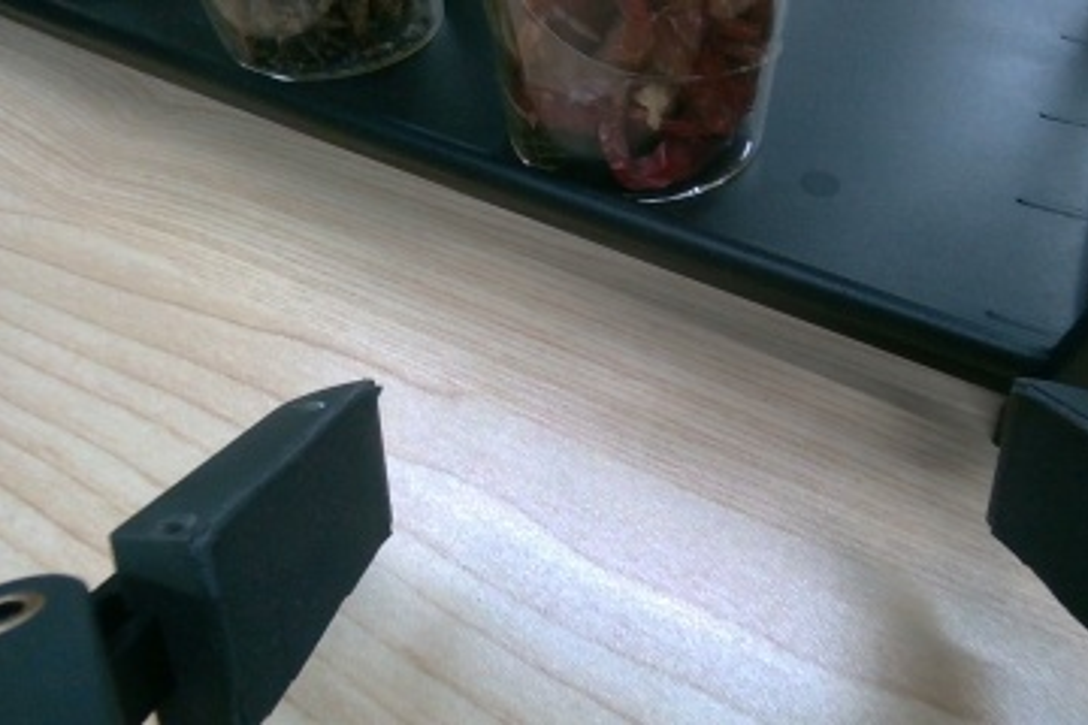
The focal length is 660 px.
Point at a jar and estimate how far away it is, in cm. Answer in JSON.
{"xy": [636, 77], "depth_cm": 13.5}
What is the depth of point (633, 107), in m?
0.14
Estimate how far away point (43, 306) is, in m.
0.15
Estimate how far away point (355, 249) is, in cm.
15.8
